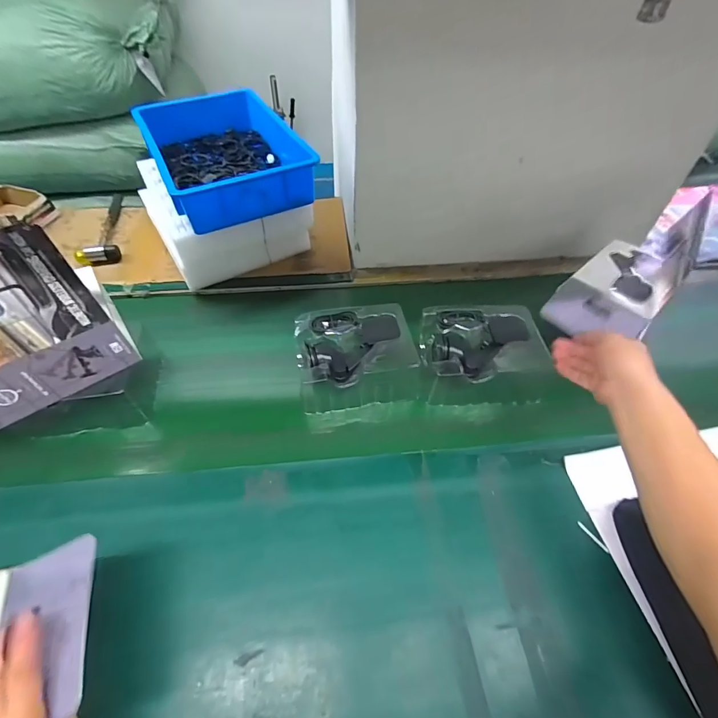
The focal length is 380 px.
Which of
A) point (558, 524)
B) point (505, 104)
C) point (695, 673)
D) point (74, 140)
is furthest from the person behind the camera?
point (74, 140)

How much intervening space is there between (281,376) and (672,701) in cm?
73.6

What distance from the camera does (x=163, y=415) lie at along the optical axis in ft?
2.316

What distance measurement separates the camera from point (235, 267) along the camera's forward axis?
2.666 feet

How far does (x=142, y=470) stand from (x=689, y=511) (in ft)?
2.544

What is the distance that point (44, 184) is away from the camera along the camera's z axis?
1.607 m

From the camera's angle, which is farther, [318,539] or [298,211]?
[298,211]

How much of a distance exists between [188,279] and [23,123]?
1314 millimetres

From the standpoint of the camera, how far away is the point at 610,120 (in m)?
0.699

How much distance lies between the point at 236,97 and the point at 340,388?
2.643 feet

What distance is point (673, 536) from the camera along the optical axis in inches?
14.32

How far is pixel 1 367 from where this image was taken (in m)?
0.478

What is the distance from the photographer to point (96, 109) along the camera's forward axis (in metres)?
1.421

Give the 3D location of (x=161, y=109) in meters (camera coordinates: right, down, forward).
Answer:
(-0.450, -0.569, 0.869)

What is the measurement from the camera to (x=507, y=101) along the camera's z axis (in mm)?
637

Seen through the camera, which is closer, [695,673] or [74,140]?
[695,673]

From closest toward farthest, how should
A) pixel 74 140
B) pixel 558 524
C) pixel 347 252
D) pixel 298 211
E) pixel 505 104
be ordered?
pixel 558 524 → pixel 505 104 → pixel 298 211 → pixel 347 252 → pixel 74 140

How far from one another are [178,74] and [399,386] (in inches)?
86.01

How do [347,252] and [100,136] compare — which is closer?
[347,252]

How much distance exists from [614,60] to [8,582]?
1107 mm

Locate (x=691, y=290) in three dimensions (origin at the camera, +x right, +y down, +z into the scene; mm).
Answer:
(971, -199, 1111)

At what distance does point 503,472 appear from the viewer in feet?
1.871

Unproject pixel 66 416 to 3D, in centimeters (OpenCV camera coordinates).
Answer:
(-46.9, 9.2, 61.0)
